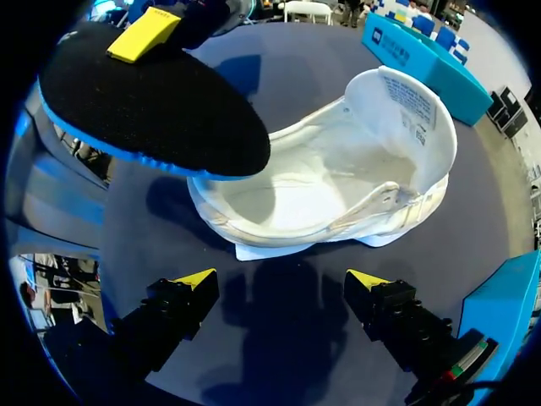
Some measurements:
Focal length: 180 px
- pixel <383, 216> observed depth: 4.6 inches
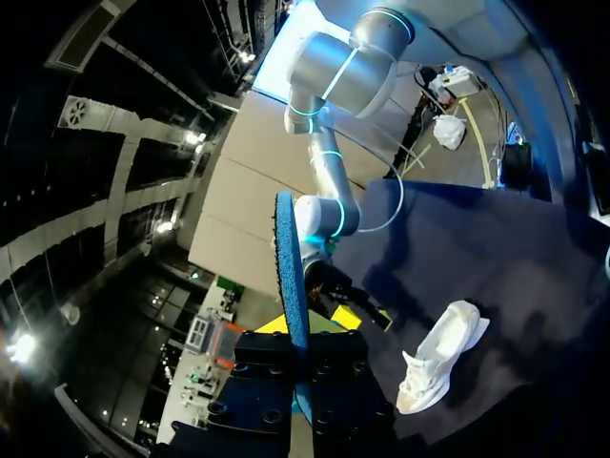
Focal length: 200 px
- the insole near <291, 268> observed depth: 3.1 inches
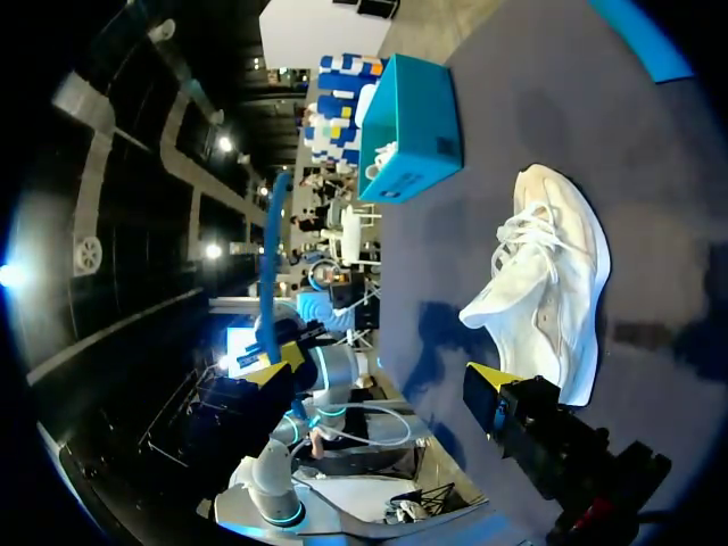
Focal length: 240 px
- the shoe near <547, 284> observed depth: 6.2 inches
